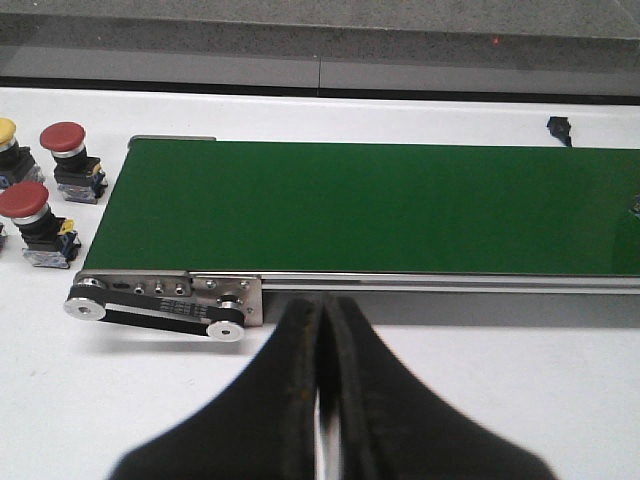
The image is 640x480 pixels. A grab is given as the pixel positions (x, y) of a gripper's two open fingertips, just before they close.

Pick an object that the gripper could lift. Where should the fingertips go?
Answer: [[38, 170], [105, 149]]

